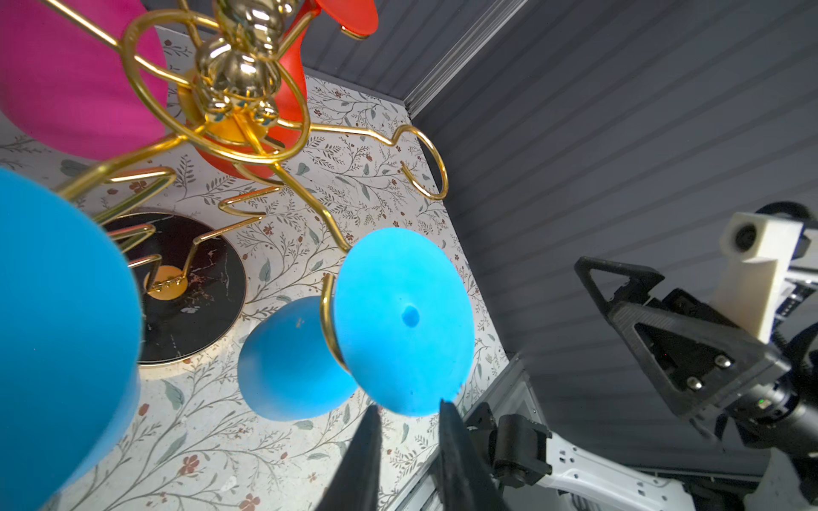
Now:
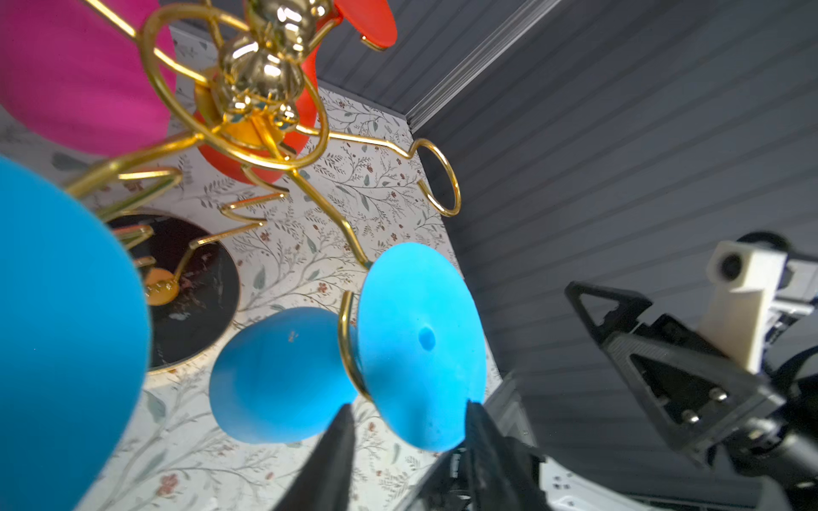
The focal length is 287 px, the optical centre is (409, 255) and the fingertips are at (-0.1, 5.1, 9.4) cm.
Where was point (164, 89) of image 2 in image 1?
[146, 94]
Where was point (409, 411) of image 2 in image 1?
[391, 382]
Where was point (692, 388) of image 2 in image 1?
[698, 357]
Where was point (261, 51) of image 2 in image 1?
[235, 52]
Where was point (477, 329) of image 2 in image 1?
[469, 308]
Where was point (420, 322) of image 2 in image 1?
[403, 302]
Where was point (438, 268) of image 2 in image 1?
[421, 250]
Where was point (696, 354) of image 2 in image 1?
[704, 323]
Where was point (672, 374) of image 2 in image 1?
[679, 344]
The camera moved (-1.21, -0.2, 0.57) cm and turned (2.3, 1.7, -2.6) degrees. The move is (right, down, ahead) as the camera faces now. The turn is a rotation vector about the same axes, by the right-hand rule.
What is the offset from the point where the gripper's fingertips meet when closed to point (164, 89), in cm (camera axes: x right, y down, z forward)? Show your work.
Match in image 1: (146, 94)
Lens distortion: small, but non-square pixels can throw off triangulation
Depth ≈ 8.9 cm
Right of the camera ≈ -7.6 cm
Down from the camera ≈ -4.9 cm
Offset = (right, down, depth) - fingertips = (-7.6, -4.9, 8.9) - (-0.1, 5.1, 9.4) = (-7.5, -10.0, -0.5) cm
Is that point where the fingertips would close? no
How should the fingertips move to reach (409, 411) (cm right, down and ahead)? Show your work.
Match in image 1: (391, 382)
Lens distortion: small
Without the rotation = (391, 382) rotated by (-2.3, -1.7, 2.6) degrees = (376, 395)
Disparity in x = 376 - 409 = -33 px
Pixels from centre = 376 - 409 = -33 px
Depth = (focal length × move right - pixels from centre × move ahead) / disparity = (287 × (-1.21) - (-33) × 0.57) / (-33) = (-347.27 - (-18.81)) / (-33) = -328.46 / (-33) = 10.0 cm
Right of the camera ≈ 0.0 cm
Down from the camera ≈ 5.0 cm
Offset = (right, down, depth) - fingertips = (0.0, 5.0, 10.0) - (-0.1, 5.1, 9.4) = (0.1, -0.1, 0.6) cm
Is that point where the fingertips would close? yes
